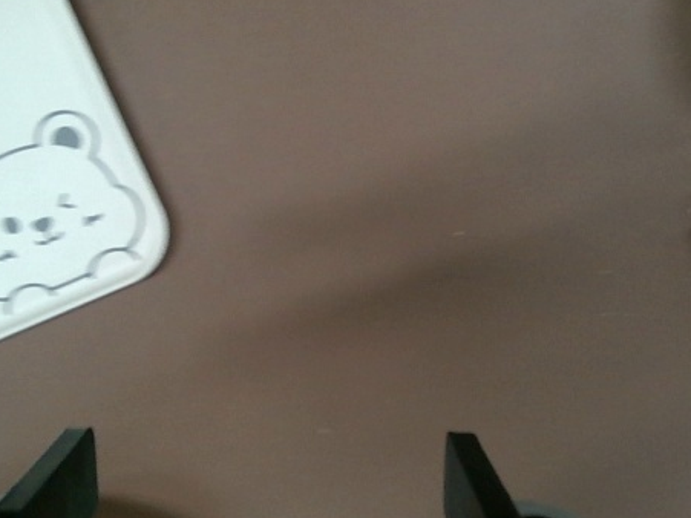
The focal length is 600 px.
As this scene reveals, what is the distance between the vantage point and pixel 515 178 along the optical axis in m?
0.393

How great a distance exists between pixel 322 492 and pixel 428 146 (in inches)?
9.54

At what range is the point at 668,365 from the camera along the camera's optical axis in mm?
431

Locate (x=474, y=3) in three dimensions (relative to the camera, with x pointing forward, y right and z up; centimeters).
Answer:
(37.0, 8.1, 16.1)

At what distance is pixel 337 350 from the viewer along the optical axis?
0.394 meters

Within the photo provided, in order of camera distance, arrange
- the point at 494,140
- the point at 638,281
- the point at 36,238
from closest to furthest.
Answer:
the point at 36,238, the point at 494,140, the point at 638,281

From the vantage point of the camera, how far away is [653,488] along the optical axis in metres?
0.445

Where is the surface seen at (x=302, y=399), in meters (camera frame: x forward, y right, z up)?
(0.396, -0.029, -0.092)

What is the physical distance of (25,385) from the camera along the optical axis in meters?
0.367

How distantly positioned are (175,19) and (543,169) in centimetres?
25.2

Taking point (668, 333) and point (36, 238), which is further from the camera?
point (668, 333)

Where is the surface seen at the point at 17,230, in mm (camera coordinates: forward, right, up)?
(347, -198, 17)

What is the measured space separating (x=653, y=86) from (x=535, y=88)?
0.268ft

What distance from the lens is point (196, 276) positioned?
372mm

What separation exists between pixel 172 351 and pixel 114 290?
54mm

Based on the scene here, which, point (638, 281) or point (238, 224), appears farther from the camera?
point (638, 281)

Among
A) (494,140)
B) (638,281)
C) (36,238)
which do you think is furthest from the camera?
(638,281)

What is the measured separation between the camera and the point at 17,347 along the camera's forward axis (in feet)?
1.190

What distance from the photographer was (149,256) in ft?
1.178

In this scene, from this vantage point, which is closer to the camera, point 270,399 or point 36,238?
point 36,238

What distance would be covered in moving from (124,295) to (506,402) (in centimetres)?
26.5

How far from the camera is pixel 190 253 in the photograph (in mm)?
369
